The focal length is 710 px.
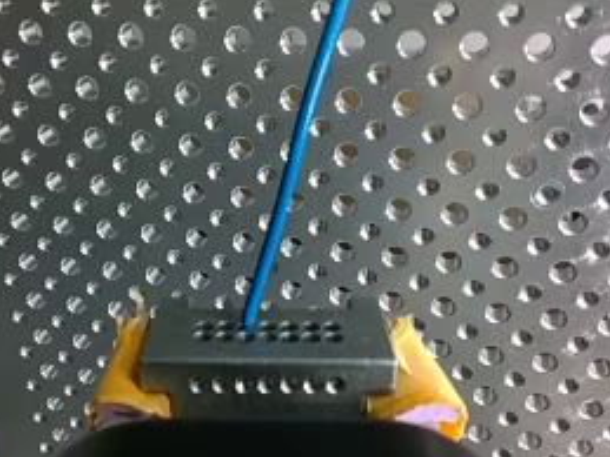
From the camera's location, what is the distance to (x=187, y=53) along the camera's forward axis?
10.05 inches

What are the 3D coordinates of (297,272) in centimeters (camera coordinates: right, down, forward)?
(-0.3, 1.8, 28.6)

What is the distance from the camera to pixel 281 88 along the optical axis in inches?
10.03

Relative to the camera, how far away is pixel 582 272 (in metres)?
0.266

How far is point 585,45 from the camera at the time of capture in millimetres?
232

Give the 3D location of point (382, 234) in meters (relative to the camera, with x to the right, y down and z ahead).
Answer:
(0.030, 0.002, 0.273)

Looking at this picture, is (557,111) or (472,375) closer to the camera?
(557,111)

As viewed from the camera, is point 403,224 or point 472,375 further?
point 472,375

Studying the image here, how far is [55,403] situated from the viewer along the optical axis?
34.9 centimetres

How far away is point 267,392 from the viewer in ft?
0.368

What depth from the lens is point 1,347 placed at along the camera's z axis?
1.098 feet

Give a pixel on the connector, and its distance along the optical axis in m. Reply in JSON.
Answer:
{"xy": [267, 342], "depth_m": 0.115}

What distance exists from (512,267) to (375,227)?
53 mm

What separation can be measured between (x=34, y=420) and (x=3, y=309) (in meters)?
0.066

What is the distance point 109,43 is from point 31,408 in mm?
195

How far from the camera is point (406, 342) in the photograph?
12.6 centimetres

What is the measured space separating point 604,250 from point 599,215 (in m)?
0.015

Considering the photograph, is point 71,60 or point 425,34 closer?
point 425,34
